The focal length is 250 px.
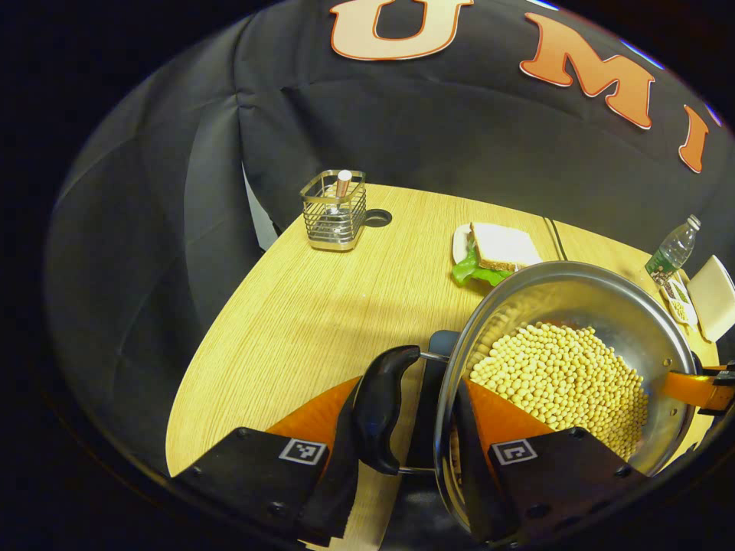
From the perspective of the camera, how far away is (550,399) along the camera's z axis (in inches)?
5.55

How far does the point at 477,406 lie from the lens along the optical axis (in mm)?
98

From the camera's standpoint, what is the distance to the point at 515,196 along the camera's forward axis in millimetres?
476

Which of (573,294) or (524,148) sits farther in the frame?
(524,148)

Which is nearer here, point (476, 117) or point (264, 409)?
point (264, 409)

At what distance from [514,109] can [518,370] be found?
53.7 cm

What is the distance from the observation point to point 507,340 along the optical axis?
0.18m

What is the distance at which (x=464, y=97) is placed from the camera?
346 mm

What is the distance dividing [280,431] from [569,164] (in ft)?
2.19

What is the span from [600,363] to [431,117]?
0.56 m

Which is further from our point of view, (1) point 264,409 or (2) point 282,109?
(2) point 282,109

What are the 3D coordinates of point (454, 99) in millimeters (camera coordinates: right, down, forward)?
(158, -418, 359)

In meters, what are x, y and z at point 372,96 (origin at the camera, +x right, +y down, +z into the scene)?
(-0.011, -0.449, 0.406)

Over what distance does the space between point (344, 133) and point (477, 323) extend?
572mm

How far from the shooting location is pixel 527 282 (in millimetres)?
162

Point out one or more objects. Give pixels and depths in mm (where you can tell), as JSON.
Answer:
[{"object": "steel pot", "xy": [576, 298], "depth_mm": 171}, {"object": "wire basket", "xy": [333, 210]}]

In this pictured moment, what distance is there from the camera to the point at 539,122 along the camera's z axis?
0.32 metres

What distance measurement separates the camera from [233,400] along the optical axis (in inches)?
8.15
